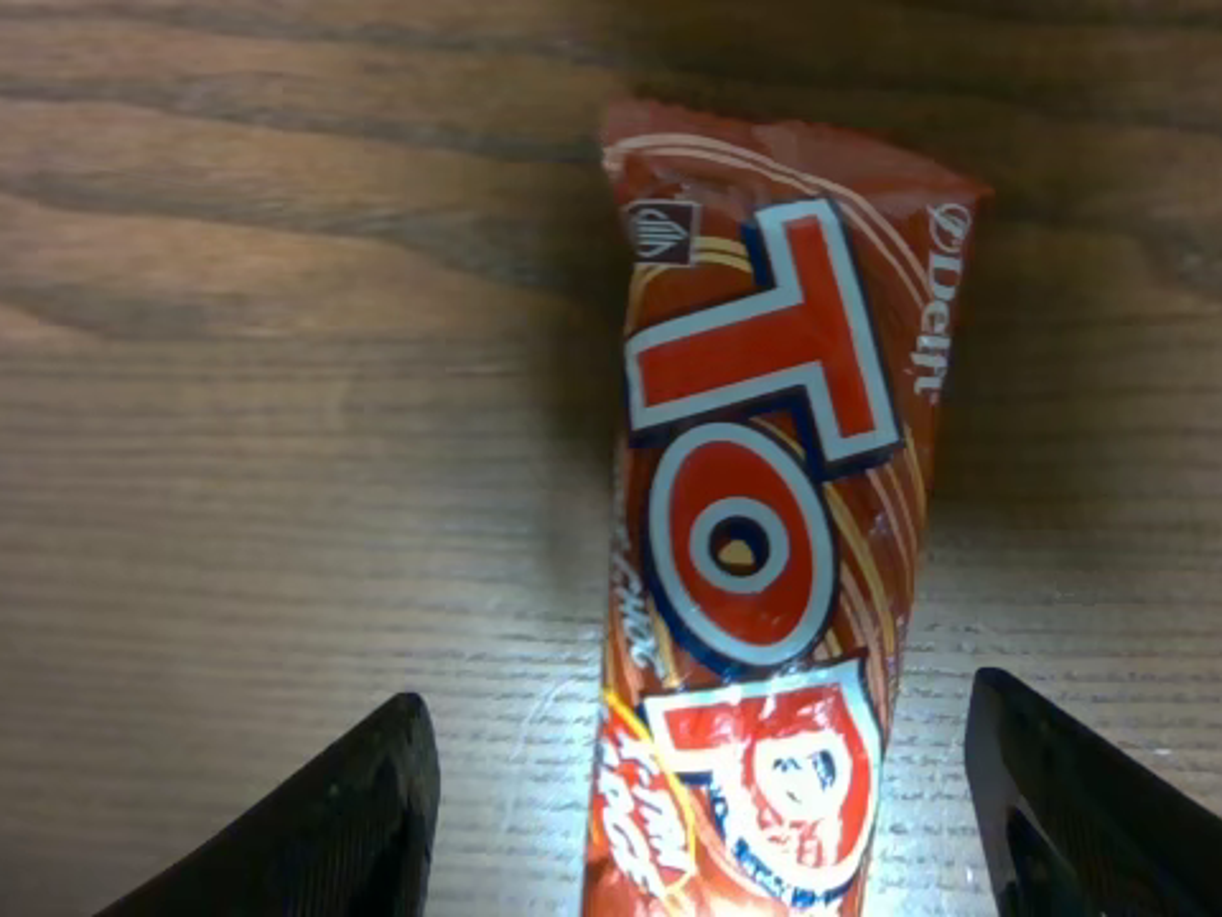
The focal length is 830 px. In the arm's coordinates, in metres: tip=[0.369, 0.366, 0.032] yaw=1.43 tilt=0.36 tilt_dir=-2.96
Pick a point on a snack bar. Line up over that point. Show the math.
Snack bar: pixel (765, 561)
Spot straight below the gripper: (696, 701)
Error right in the picture ≈ 0.008 m
Error up in the picture ≈ 0.019 m
Picture right, in the arm's axes = (cos(yaw), sin(yaw)) = (cos(1.43), sin(1.43)) = (0.140, 0.990)
Picture up, in the arm's axes = (-sin(yaw), cos(yaw)) = (-0.990, 0.140)
Move = error right × picture right + error up × picture up = 0.008 × (0.140, 0.990) + 0.019 × (-0.990, 0.140) = (-0.018, 0.011) m
New position = tip + move = (0.369, 0.366) + (-0.018, 0.011) = (0.351, 0.377) m
Distance to move = √((-0.018)² + 0.011²) = 0.021 m
Lined up before moving (within 0.02 m)? 0.021 ≥ 0.02, so no
